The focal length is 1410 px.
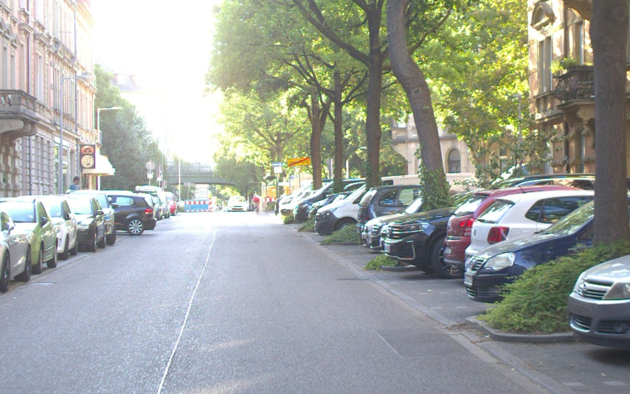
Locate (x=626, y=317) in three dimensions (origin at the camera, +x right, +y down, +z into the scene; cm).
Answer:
(261, 100, 1184)

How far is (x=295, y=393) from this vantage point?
10.8 metres

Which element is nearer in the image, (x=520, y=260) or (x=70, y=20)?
(x=520, y=260)

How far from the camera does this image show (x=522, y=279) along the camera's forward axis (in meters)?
16.3

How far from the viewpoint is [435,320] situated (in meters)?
17.0

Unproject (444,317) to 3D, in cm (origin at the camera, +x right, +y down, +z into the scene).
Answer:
(159, 146, 1732)

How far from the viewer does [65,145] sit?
70.7 meters

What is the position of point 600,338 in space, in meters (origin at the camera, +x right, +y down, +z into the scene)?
(2.44, 1.20, 12.07)

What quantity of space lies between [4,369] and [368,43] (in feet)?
119

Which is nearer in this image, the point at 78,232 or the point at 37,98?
the point at 78,232

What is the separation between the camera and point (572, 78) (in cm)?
4263

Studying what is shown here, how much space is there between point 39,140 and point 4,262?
41.1 meters

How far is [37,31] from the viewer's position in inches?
2402

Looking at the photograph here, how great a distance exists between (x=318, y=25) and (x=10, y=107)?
1504 centimetres

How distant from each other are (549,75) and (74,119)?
31.9 metres

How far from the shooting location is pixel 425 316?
57.4 feet

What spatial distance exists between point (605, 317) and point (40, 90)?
52.8 m

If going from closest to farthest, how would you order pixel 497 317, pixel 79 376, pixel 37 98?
pixel 79 376 < pixel 497 317 < pixel 37 98

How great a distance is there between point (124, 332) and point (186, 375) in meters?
3.78

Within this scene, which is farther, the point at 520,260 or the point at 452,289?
the point at 452,289

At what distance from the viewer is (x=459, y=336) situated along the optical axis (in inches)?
584

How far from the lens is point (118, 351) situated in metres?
13.7

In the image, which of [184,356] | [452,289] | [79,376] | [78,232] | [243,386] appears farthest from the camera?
[78,232]
